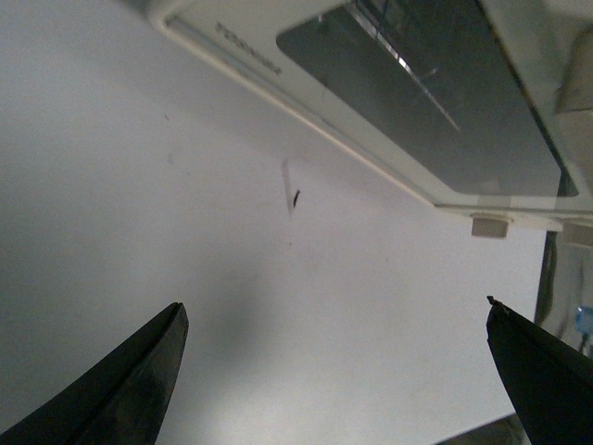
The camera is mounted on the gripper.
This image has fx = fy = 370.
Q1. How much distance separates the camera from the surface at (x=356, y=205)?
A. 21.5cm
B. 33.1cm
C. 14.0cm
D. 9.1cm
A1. B

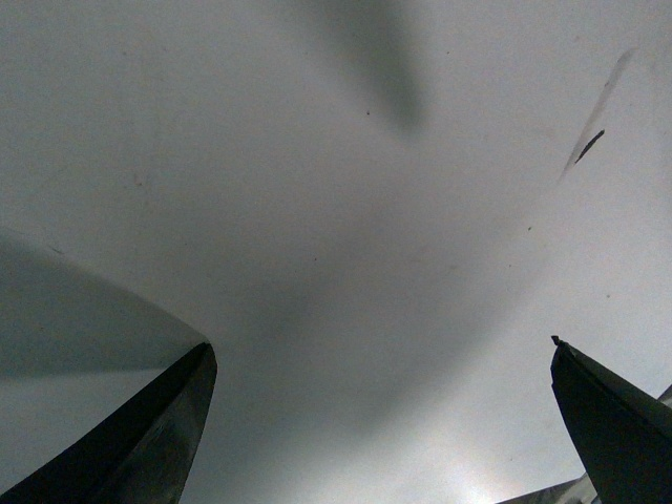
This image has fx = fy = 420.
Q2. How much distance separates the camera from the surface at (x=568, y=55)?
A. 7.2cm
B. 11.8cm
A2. B

